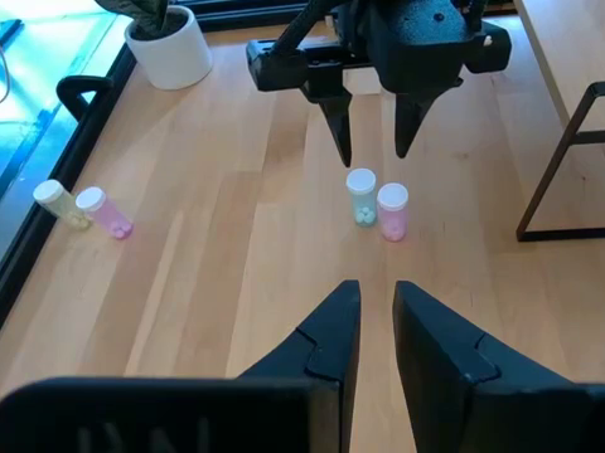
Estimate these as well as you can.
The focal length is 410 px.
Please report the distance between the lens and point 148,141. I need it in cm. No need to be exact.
56
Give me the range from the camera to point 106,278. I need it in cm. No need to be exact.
44
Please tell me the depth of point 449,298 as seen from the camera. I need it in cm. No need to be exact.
35
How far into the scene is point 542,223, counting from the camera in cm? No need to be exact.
38
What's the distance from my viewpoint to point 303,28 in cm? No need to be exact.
26
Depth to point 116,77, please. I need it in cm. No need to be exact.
63
